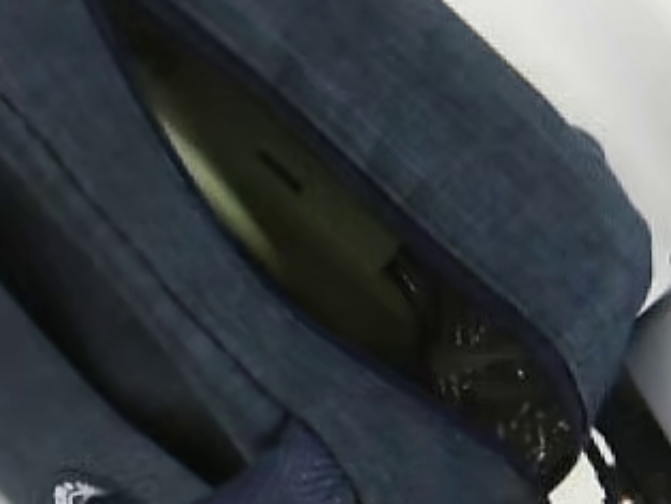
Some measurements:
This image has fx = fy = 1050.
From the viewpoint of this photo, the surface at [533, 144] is 22.5 cm away.
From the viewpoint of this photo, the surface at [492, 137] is 22.3 cm away.
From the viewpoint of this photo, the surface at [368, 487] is 20.0 cm away.
